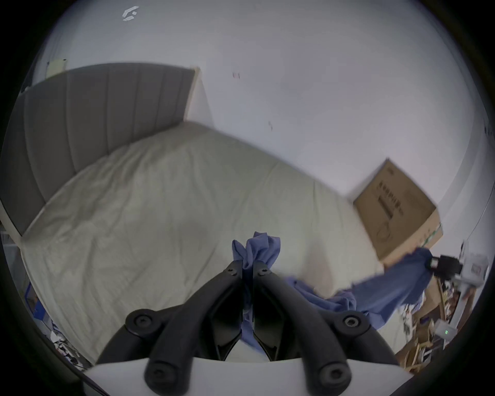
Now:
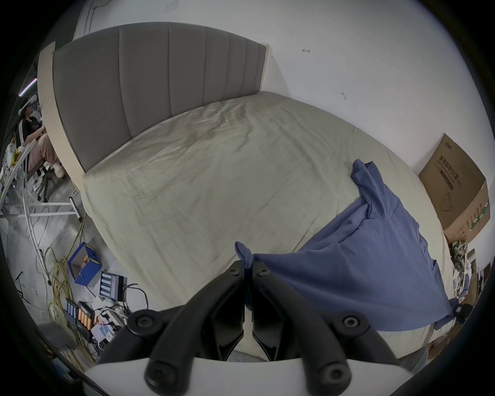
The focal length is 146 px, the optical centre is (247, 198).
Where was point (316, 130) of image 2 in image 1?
[211, 181]
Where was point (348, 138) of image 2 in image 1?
[256, 183]
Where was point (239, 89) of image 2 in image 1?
[153, 125]
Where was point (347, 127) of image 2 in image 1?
[266, 162]
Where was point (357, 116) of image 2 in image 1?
[283, 146]
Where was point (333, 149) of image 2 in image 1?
[218, 210]
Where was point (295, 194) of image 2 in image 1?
[142, 285]
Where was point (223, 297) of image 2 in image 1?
on the gripper
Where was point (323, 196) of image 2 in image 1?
[172, 284]
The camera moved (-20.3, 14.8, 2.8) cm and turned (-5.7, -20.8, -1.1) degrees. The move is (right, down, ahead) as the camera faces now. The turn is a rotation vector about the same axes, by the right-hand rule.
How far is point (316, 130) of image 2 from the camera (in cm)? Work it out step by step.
Same point in image 1: (211, 181)
Lens distortion: too large to triangulate
Estimated depth ≈ 47.7 cm
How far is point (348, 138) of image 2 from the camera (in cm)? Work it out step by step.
Same point in image 1: (256, 183)
Lens distortion: too large to triangulate
Estimated depth ≈ 51.8 cm
